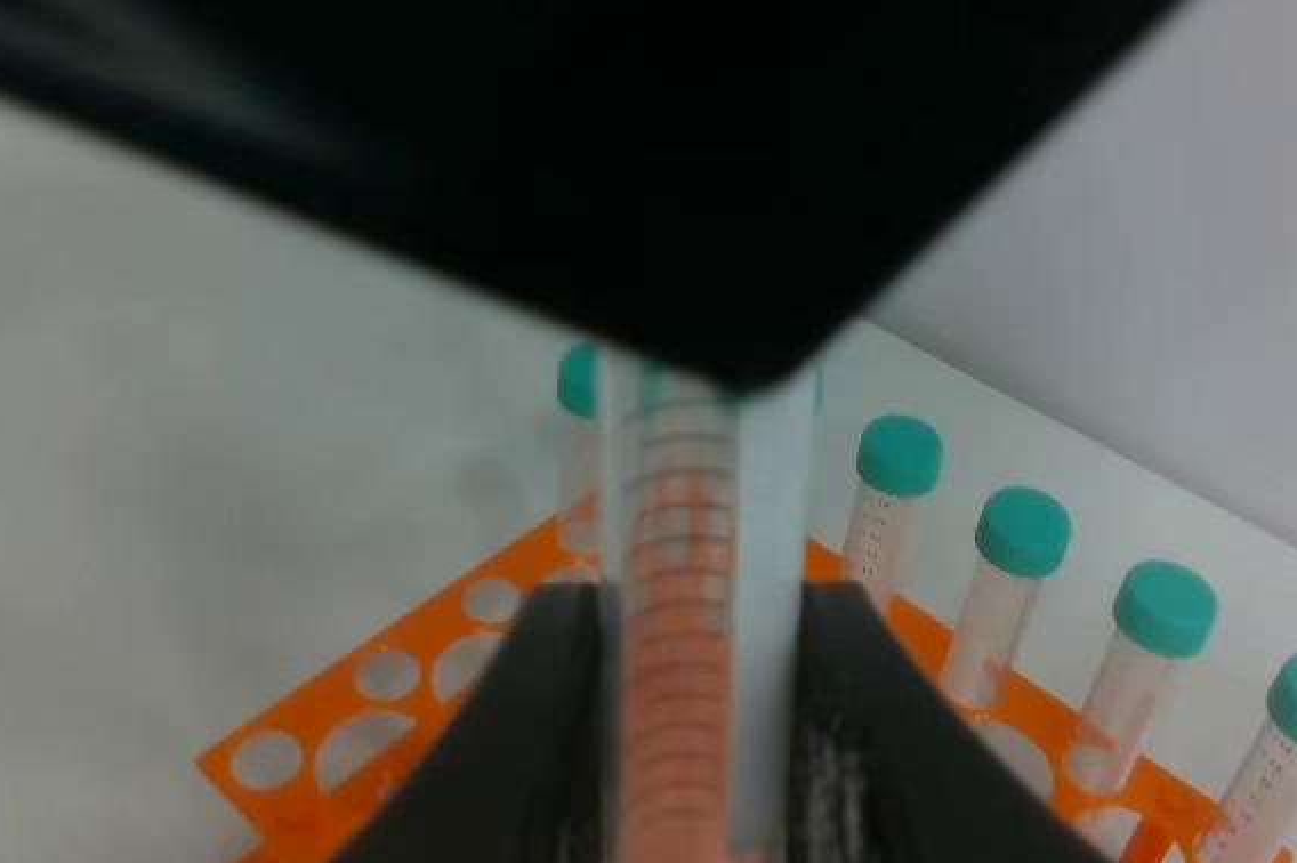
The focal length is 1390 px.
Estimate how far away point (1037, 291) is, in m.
0.566
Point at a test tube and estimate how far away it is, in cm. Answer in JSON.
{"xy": [900, 450], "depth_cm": 36.3}
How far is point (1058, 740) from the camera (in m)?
0.377
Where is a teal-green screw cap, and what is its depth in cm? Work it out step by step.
Location: (1021, 535)
Opposite edges: (983, 516), (1066, 547)
Apparent span = sqrt((1066 - 983)^2 + (547 - 516)^2) = 89 px
True span ≈ 2.2 cm
Depth = focal length * true span / apparent span = 1390 * 2.2 / 89 = 34.4 cm
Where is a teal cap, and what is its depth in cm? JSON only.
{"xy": [1163, 608], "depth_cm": 33.6}
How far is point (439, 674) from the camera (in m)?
0.388
